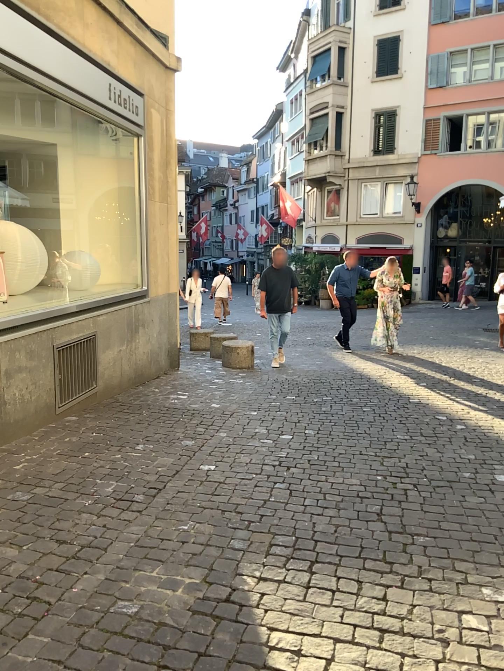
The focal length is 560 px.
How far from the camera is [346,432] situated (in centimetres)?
469

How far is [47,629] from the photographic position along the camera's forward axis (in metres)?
2.03

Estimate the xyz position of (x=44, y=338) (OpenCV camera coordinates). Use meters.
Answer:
(-1.62, 0.08, 4.39)

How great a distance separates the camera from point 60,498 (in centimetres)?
315

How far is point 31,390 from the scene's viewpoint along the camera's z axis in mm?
4305

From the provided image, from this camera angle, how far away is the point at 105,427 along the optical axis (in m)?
4.54

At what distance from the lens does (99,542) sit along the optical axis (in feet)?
8.77

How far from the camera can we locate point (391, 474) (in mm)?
3736

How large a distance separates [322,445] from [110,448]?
5.26 feet

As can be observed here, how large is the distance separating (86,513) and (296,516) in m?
1.13

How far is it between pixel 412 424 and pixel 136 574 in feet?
10.5

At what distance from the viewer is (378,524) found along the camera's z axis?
2975mm

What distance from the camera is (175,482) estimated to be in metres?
3.48

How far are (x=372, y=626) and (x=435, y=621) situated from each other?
252mm

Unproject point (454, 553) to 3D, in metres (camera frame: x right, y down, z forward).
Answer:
(0.97, 1.08, 2.67)

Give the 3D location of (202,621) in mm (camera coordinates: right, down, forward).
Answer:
(-184, 1106, 2105)

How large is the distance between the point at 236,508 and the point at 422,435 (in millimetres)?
2155

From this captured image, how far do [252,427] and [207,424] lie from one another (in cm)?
38
